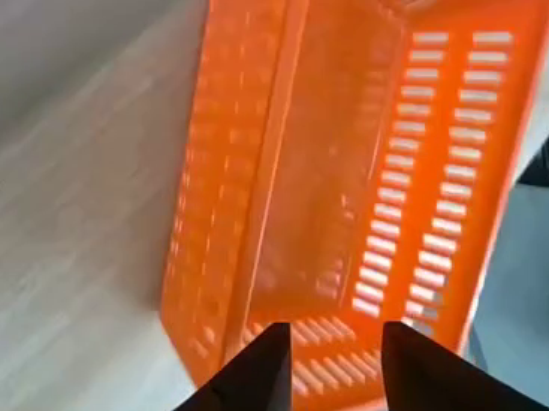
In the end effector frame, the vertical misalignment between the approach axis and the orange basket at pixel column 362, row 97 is five centimetres up.
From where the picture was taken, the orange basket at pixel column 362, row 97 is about twenty-four centimetres away.
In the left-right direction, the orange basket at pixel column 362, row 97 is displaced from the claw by two centimetres to the right.
